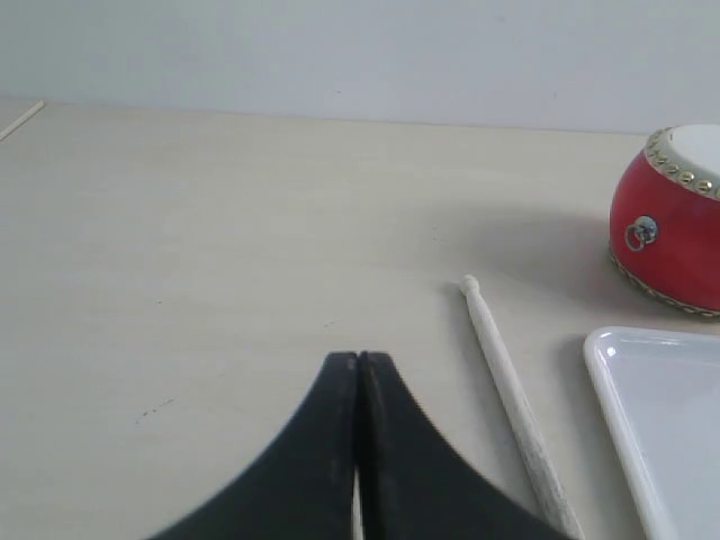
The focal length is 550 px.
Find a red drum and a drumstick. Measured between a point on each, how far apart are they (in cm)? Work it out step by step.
Red drum: pixel (666, 203), depth ≈ 39.5 cm
Drumstick: pixel (548, 489), depth ≈ 28.8 cm
Difference in the image plane ≈ 19.6 cm
Depth difference = 39.5 - 28.8 = 10.7 cm
Total distance = √(difference in the image plane² + depth difference²) = √(19.6² + 10.7²) = 22.3 cm
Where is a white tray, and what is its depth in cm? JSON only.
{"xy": [656, 379], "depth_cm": 36.0}
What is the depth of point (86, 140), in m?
0.606
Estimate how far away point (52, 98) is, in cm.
69.4
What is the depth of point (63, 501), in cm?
27.6
